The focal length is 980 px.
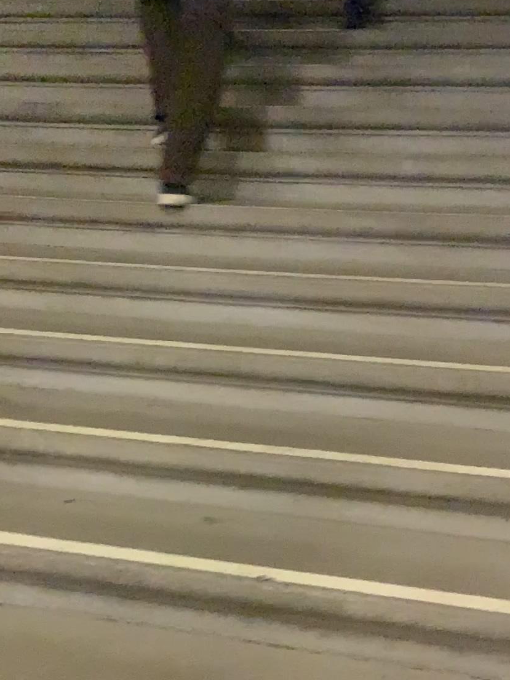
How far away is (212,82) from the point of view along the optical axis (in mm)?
3209

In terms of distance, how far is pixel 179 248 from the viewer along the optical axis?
3.00 meters

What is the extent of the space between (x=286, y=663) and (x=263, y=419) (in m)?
0.68

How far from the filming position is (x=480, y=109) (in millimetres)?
3611

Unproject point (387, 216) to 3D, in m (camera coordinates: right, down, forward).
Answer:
(0.41, -0.38, 3.09)

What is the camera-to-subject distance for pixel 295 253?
293 cm

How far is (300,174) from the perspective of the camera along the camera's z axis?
11.0 feet

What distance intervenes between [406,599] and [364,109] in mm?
2259

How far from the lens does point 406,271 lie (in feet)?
9.32

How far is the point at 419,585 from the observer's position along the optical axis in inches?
79.6

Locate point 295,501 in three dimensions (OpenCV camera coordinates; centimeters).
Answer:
(9, 37, 220)

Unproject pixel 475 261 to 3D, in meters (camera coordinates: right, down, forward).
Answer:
(0.63, -0.22, 2.88)

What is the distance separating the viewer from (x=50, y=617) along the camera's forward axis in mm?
1983

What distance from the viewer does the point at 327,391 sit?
2.48 m

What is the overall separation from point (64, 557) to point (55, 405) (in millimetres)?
560
